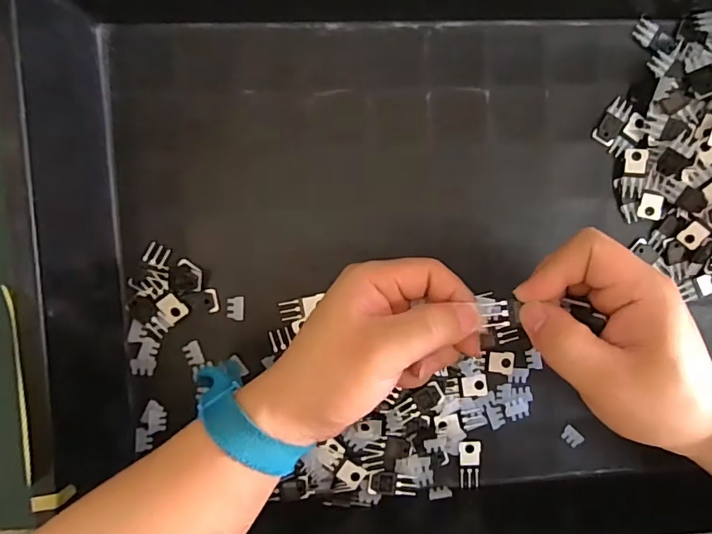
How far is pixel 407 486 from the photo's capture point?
0.35 meters

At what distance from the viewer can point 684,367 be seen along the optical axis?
202mm

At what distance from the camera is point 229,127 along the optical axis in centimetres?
35.8

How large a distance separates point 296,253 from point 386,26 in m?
0.17

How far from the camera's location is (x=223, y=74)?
1.161 feet

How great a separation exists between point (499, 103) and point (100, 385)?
336 millimetres

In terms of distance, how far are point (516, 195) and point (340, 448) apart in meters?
0.22

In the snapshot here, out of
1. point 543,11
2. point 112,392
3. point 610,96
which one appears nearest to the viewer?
point 610,96

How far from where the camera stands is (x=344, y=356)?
0.763 ft

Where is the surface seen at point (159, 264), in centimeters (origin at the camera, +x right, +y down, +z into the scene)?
(-12.8, -0.1, 35.9)

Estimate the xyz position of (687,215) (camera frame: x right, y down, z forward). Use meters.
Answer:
(0.235, -0.037, 0.312)

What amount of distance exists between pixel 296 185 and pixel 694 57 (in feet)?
0.95

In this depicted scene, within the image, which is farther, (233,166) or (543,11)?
(543,11)

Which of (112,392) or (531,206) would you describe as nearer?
(531,206)

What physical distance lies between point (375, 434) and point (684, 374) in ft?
0.69

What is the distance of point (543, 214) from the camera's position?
33.2cm

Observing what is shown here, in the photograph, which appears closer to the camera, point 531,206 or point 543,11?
point 531,206

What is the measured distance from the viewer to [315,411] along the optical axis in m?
0.24

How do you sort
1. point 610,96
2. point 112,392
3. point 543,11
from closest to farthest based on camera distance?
point 610,96 → point 112,392 → point 543,11

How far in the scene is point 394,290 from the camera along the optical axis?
25.7 centimetres

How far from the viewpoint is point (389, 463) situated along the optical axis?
35.2 cm

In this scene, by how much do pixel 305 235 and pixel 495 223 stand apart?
0.445ft

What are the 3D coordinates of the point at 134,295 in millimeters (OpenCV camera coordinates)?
(-145, 19, 364)
